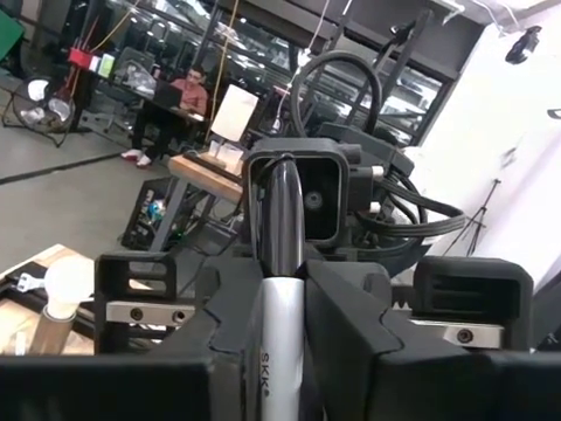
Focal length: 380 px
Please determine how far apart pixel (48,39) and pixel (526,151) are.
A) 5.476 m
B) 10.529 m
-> A
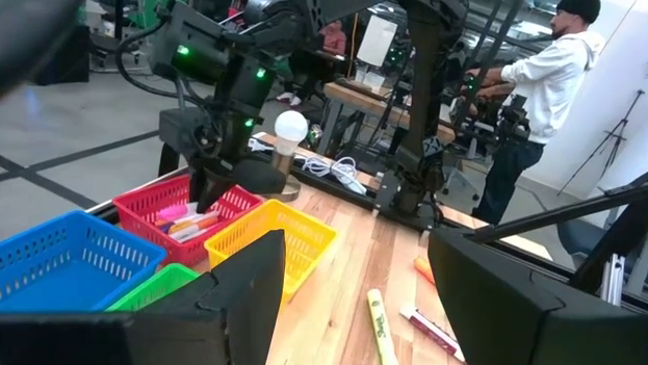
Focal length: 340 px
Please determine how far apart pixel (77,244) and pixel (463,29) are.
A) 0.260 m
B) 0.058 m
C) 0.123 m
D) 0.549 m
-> D
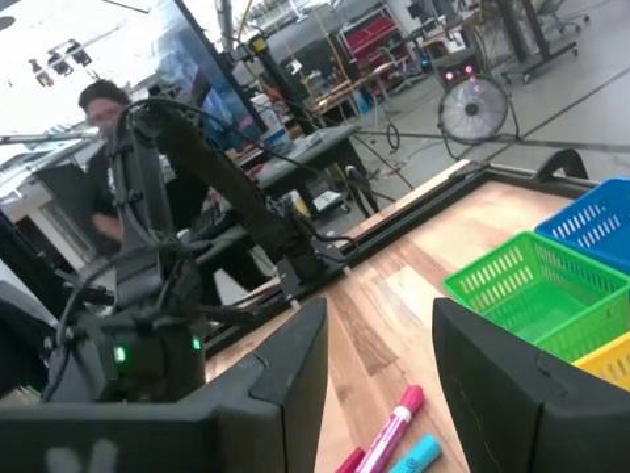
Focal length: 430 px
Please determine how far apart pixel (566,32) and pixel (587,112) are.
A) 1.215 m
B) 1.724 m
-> B
